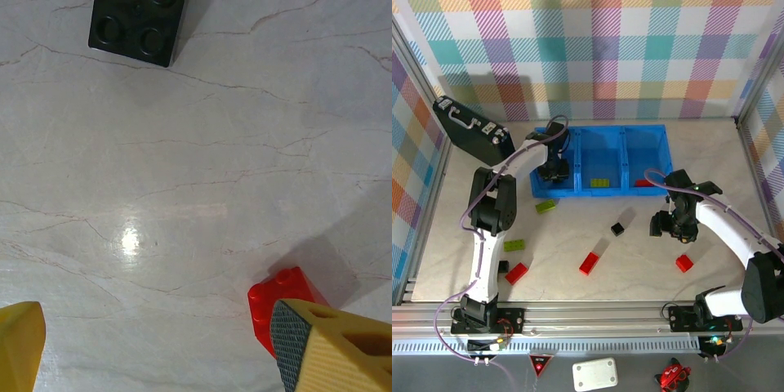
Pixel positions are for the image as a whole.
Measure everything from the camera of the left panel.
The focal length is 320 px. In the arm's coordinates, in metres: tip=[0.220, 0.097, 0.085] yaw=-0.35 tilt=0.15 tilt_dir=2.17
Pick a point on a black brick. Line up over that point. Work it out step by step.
Black brick: pixel (137, 28)
Where the gripper would land: (175, 211)
Gap right in the image ≈ -0.013 m
Gap up in the image ≈ 0.082 m
Image right, in the arm's axes = (cos(yaw), sin(yaw)) = (cos(-0.35), sin(-0.35)) = (0.939, -0.343)
Image up, in the arm's axes = (-sin(yaw), cos(yaw)) = (0.343, 0.939)
Move = gap right × image right + gap up × image up = -0.013 × (0.939, -0.343) + 0.082 × (0.343, 0.939) = (0.016, 0.081) m
New position = tip + move = (0.220, 0.097) + (0.016, 0.081) = (0.236, 0.178) m
Distance to move = √(0.016² + 0.081²) = 0.083 m
Lined up to begin with (within 0.02 m)? 0.083 ≥ 0.02, so no
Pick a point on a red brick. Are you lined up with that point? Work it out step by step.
Red brick: pixel (264, 304)
Where the gripper would land: (175, 211)
Gap right in the image ≈ 0.045 m
Gap up in the image ≈ -0.041 m
Image right, in the arm's axes = (cos(yaw), sin(yaw)) = (cos(-0.35), sin(-0.35)) = (0.939, -0.343)
Image up, in the arm's axes = (-sin(yaw), cos(yaw)) = (0.343, 0.939)
Move = gap right × image right + gap up × image up = 0.045 × (0.939, -0.343) + (-0.041) × (0.343, 0.939) = (0.028, -0.054) m
New position = tip + move = (0.220, 0.097) + (0.028, -0.054) = (0.248, 0.043) m
Distance to move = √(0.028² + (-0.054)²) = 0.061 m
Lined up (within 0.02 m)? 0.061 ≥ 0.02, so no
